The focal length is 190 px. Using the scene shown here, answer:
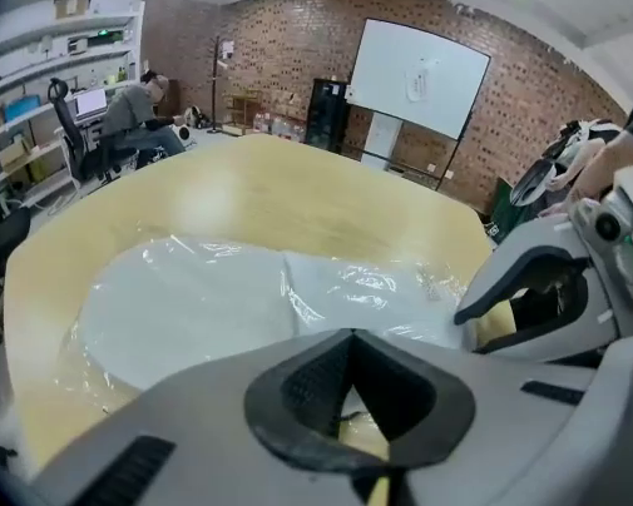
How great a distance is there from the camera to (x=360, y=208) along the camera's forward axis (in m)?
0.252

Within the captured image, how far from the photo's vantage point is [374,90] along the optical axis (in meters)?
1.402

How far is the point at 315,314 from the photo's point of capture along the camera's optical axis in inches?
5.36

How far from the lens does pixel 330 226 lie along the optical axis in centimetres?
21.4

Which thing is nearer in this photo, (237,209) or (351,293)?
(351,293)

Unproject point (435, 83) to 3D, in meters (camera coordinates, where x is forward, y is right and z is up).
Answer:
(1.125, 1.031, 1.569)

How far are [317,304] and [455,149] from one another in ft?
7.095

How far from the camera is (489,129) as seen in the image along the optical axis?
140.5 cm

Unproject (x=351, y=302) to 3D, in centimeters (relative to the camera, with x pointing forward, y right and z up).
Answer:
(14.6, 2.7, -4.0)

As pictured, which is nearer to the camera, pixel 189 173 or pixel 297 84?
pixel 189 173

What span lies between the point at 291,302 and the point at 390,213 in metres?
0.194

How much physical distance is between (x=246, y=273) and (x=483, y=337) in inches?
8.52

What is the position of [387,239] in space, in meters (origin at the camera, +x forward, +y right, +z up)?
(0.210, 0.083, 0.015)

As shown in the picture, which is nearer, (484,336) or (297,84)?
(484,336)

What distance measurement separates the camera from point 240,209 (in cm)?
21.4

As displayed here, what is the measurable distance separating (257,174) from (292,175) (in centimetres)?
5.5

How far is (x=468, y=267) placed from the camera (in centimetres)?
19.0

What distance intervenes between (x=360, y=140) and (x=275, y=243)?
269.5 centimetres

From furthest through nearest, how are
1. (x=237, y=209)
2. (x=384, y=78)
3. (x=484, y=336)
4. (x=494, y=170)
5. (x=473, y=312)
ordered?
(x=494, y=170) → (x=384, y=78) → (x=237, y=209) → (x=484, y=336) → (x=473, y=312)

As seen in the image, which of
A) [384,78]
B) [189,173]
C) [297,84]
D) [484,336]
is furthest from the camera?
[297,84]

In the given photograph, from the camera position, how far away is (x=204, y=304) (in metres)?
0.131

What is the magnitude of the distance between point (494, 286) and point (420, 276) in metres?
0.087

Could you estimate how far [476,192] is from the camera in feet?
6.289
